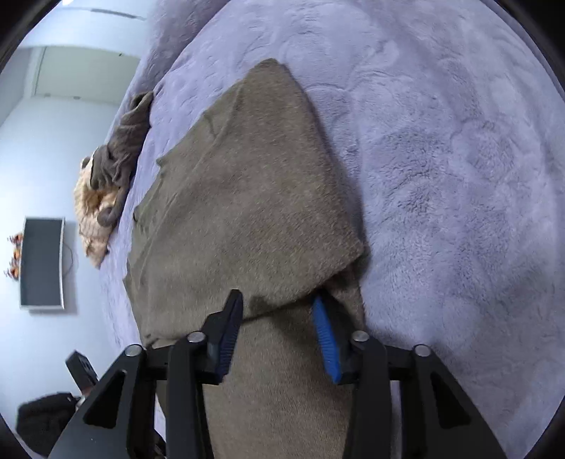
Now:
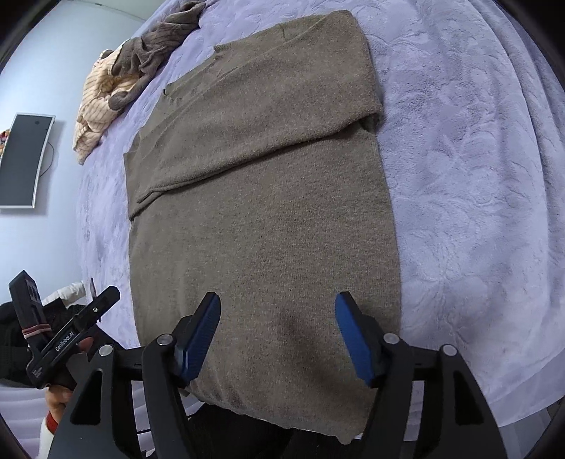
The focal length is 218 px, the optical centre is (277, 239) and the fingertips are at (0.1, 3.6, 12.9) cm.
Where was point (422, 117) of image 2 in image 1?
[431, 234]
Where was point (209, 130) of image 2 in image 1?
[172, 283]
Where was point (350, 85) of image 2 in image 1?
[301, 217]
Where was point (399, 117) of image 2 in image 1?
[391, 251]
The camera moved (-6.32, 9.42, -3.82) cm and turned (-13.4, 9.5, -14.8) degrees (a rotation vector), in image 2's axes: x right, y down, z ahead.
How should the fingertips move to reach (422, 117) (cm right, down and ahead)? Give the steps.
Same point in image 1: (431, 234)
Lens distortion: too large to triangulate
Estimated depth ≈ 12.5 cm
Right of the camera ≈ 11.7 cm
Down from the camera ≈ -9.8 cm
From the fingertips = (right, down, depth) - fingertips = (11.7, -9.8, 12.5) - (0.1, 3.6, 12.9) = (11.6, -13.4, -0.4) cm
Between the fingers? no
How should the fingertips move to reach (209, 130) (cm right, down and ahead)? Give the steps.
Same point in image 1: (172, 283)
Lens distortion: noticeable, but triangulation still works here
Without the rotation = (172, 283) rotated by (13.4, -9.5, 14.8) degrees = (122, 198)
Parallax in x = 122 - 209 = -87 px
Pixels from centre = 122 - 277 = -155 px
Depth = (focal length × move right - pixels from centre × move ahead) / parallax = (218 × (-6.32) - (-155) × (-3.82)) / (-87) = (-1377.76 - 592.1) / (-87) = -1969.86 / (-87) = 22.6 cm
Right of the camera ≈ -8.0 cm
Down from the camera ≈ -12.9 cm
From the fingertips = (right, down, depth) - fingertips = (-8.0, -12.9, 22.6) - (0.1, 3.6, 12.9) = (-8.1, -16.5, 9.7) cm
Between the fingers? no
